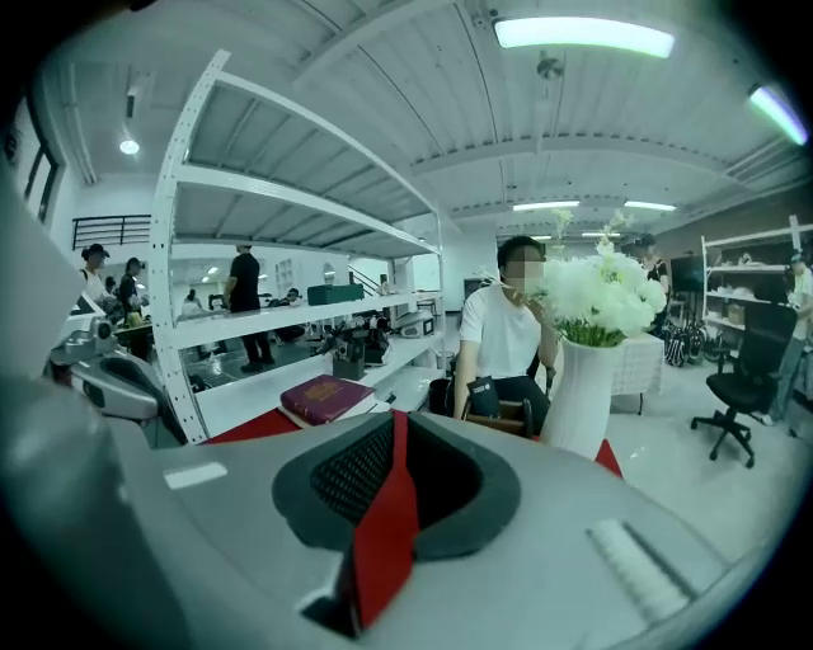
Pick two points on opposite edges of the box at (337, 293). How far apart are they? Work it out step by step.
Real size: about 26.6 cm
Edge pixels: (307, 296), (363, 291)
Apparent size = sqrt((363 - 307)^2 + (296 - 291)^2) = 56 px
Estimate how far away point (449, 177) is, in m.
2.682
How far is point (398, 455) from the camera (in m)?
0.325
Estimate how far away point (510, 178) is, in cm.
255.8
